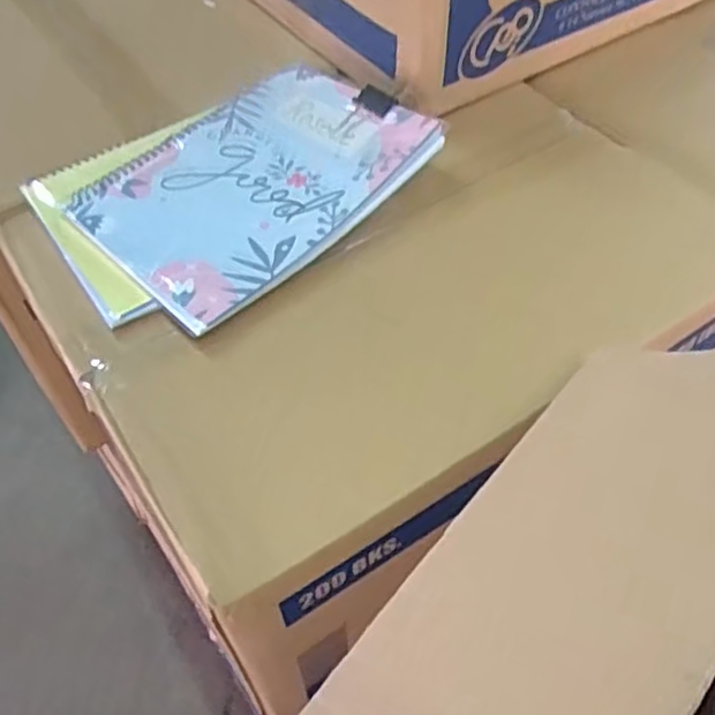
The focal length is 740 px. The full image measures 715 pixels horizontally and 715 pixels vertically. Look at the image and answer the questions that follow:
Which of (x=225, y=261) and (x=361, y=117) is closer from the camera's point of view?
(x=225, y=261)

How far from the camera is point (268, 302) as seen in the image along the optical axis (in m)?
0.46

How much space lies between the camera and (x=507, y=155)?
0.55m

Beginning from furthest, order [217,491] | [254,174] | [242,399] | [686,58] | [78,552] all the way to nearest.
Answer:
[78,552]
[686,58]
[254,174]
[242,399]
[217,491]

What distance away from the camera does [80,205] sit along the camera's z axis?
500mm

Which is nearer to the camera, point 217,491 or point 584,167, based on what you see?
point 217,491

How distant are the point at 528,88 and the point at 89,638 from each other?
4.327ft

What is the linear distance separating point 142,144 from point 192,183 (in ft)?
0.23

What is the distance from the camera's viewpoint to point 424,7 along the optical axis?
493mm

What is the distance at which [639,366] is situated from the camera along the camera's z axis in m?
0.36

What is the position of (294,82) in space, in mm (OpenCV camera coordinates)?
(-48, -210, 567)

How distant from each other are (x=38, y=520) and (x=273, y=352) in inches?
56.23

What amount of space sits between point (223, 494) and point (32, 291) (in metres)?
0.20

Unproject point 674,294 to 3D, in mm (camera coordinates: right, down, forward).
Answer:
(204, -40, 479)

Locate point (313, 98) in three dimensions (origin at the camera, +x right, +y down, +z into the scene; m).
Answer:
(-0.033, -0.193, 0.553)

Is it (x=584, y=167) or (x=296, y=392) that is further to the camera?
(x=584, y=167)

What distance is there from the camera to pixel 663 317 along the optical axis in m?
0.47

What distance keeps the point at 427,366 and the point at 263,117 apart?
0.23m

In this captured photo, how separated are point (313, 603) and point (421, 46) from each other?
0.38 m

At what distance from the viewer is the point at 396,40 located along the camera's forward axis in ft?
1.77

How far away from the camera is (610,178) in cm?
53.7

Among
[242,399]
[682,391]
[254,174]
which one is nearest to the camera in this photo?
[682,391]

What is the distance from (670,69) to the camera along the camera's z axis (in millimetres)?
608
